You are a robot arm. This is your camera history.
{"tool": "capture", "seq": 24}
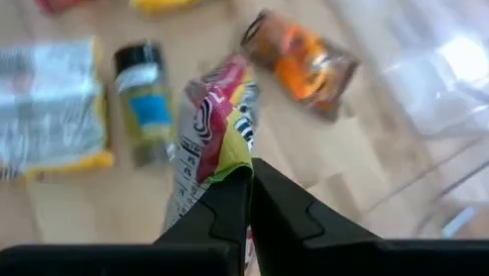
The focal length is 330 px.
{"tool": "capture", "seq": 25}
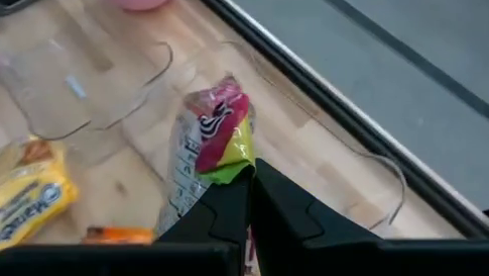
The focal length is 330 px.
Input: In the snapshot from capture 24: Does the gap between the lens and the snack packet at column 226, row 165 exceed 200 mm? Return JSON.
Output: {"value": false}
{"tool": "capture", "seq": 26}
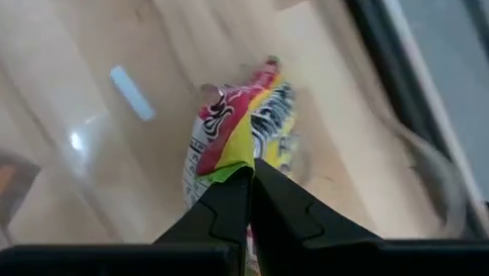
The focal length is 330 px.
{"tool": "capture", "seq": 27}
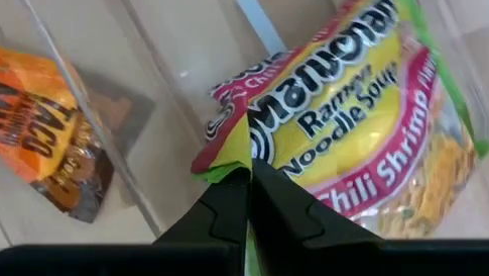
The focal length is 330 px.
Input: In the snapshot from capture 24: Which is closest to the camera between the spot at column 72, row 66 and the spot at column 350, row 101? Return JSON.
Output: {"value": "spot at column 72, row 66"}
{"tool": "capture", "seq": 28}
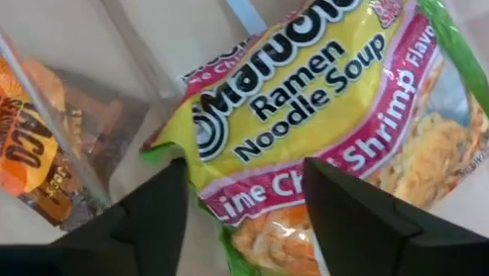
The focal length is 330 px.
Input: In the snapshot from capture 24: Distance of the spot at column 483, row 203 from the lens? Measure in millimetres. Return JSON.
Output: {"value_mm": 356}
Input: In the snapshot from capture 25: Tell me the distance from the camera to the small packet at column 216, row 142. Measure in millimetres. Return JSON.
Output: {"value_mm": 99}
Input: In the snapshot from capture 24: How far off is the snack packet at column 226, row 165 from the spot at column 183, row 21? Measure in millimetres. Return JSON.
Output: {"value_mm": 266}
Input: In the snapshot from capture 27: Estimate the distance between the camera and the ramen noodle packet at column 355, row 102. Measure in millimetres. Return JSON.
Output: {"value_mm": 123}
